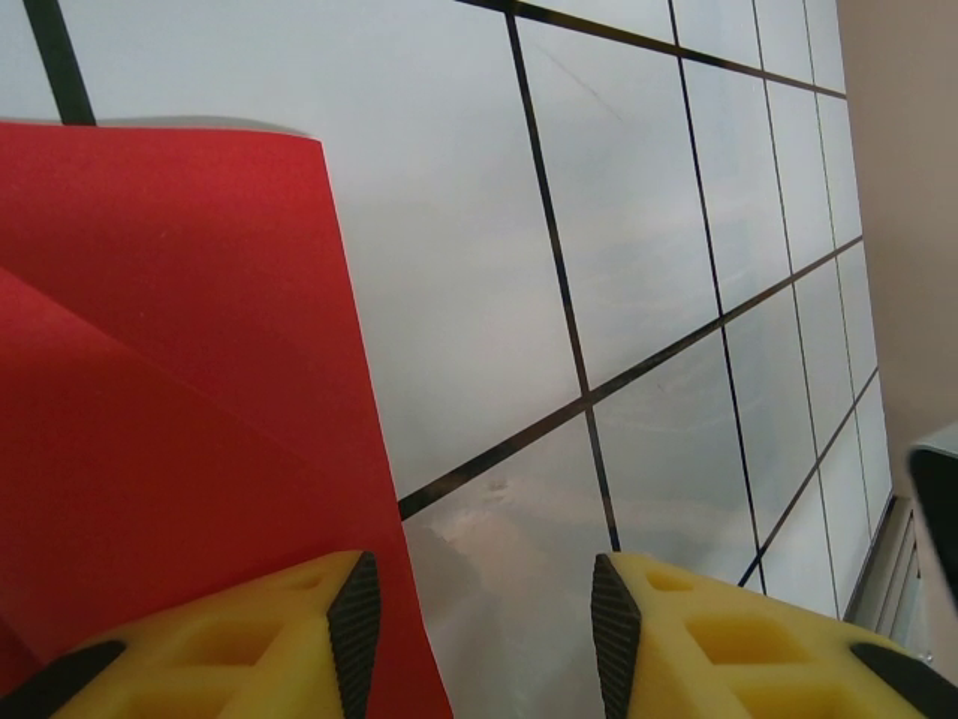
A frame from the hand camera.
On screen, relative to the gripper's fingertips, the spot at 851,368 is higher.
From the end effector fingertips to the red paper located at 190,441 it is 1.9 in.
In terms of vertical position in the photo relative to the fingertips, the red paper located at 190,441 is further up.
